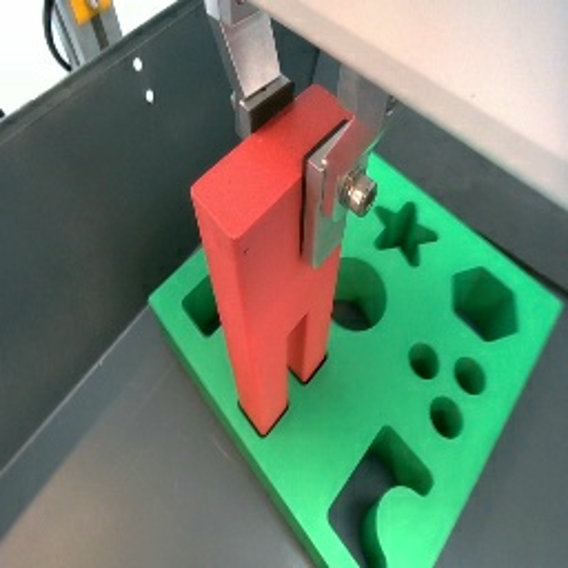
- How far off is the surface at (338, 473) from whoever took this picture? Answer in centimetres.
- 21.4 cm
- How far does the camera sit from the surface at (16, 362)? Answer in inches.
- 9.9 in
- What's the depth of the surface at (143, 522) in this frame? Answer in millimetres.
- 247 mm
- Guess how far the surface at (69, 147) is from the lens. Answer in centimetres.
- 24.4 cm
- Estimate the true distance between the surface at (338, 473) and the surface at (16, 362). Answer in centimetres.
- 23.7 cm
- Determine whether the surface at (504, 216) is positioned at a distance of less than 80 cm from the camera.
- yes
